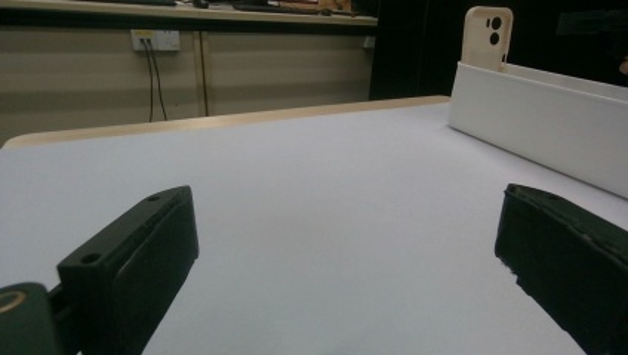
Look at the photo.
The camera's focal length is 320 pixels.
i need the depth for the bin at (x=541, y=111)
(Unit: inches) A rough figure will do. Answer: Depth: 15 in.
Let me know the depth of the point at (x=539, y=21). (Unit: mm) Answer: Looks like 995 mm.
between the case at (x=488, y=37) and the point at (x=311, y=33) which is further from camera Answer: My answer is the point at (x=311, y=33).
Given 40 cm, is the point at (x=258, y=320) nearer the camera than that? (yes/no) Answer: yes
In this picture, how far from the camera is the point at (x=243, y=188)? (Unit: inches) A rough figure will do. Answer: Depth: 12 in.
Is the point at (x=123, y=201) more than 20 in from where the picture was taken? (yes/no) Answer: no
